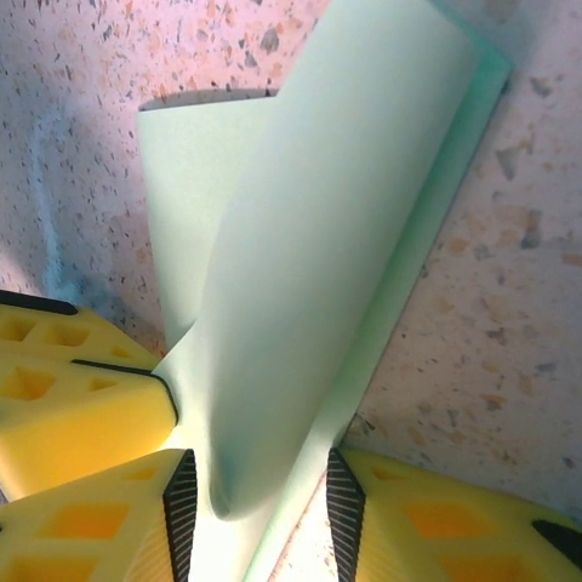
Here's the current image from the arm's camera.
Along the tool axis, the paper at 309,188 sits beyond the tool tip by 0.6 cm.
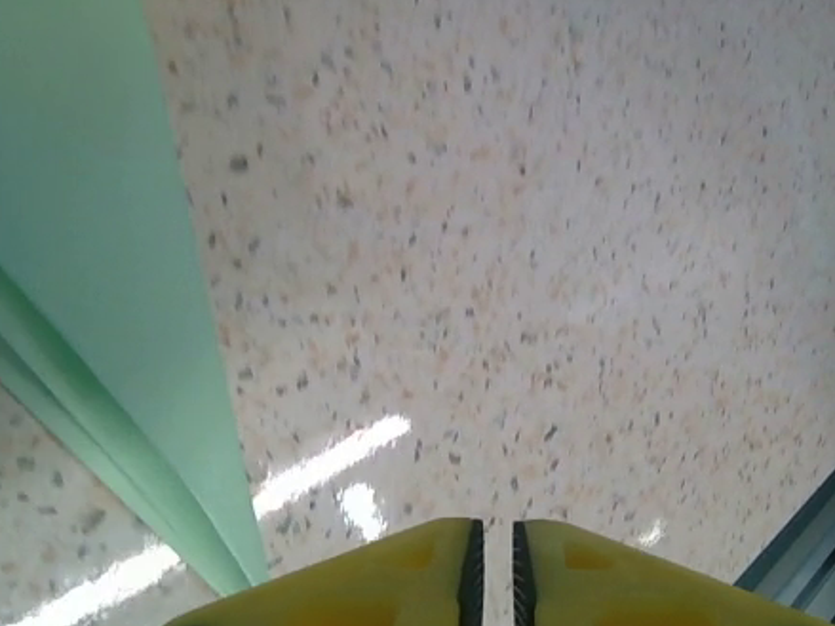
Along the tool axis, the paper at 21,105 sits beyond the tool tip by 5.3 cm.
